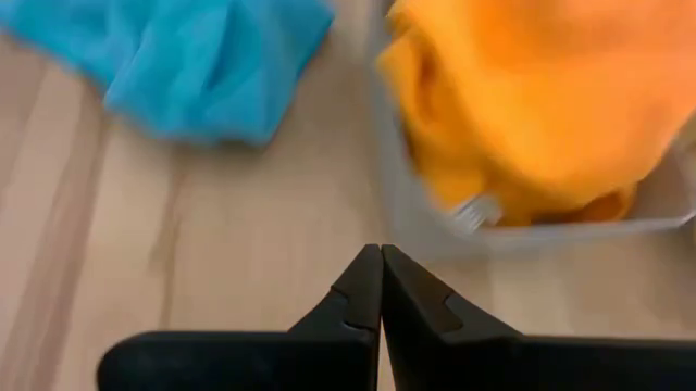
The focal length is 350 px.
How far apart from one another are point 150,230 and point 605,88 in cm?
23.3

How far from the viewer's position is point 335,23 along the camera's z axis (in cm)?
27.9

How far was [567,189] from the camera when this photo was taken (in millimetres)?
147

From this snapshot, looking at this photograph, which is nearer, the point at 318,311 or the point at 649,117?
the point at 318,311

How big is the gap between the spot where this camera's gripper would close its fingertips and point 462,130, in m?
0.080

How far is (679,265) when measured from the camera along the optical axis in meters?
0.233

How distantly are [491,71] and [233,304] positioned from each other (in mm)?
170

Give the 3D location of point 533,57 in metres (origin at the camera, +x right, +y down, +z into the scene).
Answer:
(0.079, -0.061, 0.151)

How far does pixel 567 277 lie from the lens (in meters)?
0.220

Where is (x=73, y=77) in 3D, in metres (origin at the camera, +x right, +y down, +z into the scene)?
(-0.182, -0.078, 0.228)

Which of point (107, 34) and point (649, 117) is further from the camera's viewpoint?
point (107, 34)

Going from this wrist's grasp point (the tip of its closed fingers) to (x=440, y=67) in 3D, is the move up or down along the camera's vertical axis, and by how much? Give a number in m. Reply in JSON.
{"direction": "up", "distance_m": 0.078}

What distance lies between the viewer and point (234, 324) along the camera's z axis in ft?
0.590

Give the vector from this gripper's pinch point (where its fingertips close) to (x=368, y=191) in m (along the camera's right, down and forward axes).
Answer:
(0.001, -0.022, 0.118)

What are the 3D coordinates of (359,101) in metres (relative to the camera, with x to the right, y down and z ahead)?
(0.006, -0.069, 0.254)

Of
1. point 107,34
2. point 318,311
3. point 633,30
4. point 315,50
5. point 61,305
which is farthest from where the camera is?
point 315,50

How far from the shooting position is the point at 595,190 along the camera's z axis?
0.146 m

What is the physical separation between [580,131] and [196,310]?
0.654 feet

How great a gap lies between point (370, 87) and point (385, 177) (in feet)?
0.268

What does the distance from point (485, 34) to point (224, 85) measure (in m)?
0.131

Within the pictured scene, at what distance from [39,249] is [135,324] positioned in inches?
2.71

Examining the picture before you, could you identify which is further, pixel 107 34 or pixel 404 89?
pixel 107 34

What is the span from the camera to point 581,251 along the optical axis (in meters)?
0.227

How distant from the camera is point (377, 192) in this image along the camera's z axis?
0.746 ft

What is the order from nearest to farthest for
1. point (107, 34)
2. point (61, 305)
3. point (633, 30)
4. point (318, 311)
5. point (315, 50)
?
point (318, 311)
point (633, 30)
point (61, 305)
point (107, 34)
point (315, 50)

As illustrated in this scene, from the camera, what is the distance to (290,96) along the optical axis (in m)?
0.239

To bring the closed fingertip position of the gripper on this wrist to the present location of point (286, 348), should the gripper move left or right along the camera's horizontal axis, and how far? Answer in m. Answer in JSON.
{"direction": "left", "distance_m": 0.017}
